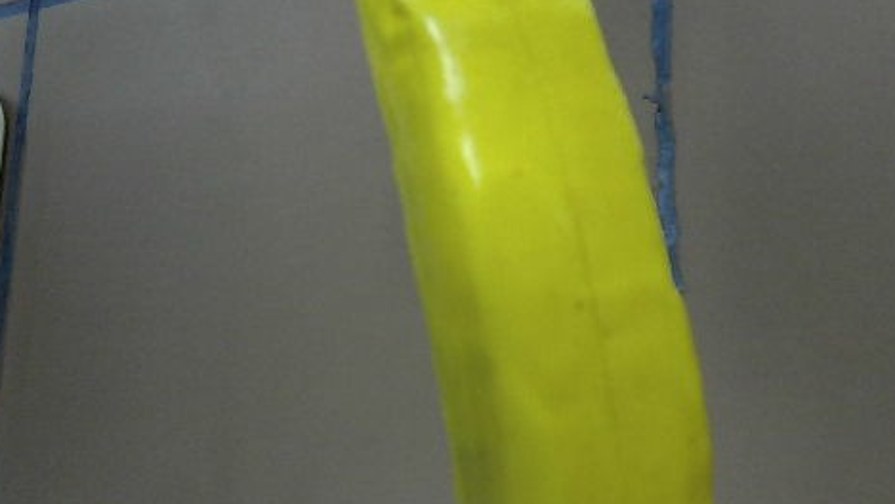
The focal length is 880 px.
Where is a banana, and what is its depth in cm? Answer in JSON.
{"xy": [565, 365], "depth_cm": 11.8}
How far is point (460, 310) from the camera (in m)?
0.123
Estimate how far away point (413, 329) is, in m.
0.394
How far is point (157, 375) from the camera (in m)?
0.455
